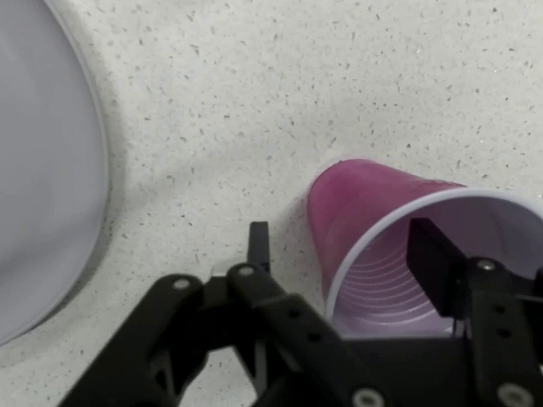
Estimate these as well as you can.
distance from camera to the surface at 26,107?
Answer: I'd say 21.1 cm.
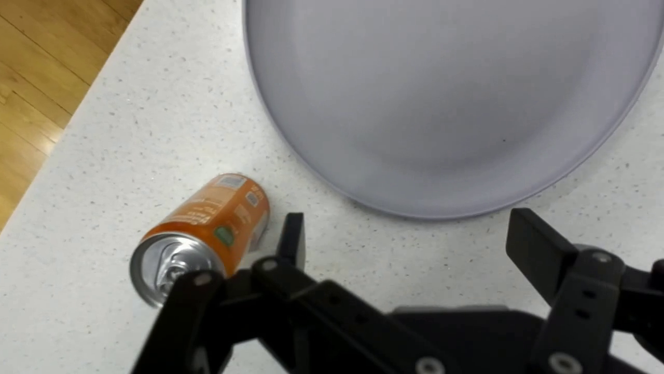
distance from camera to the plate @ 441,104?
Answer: I'd say 26.2 cm.
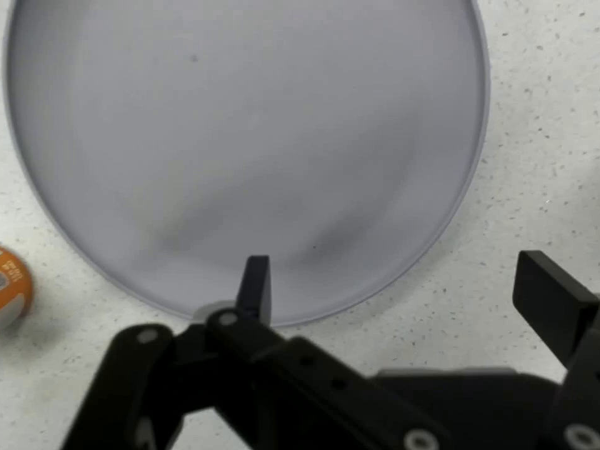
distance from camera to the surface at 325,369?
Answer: I'd say 9.0 cm.
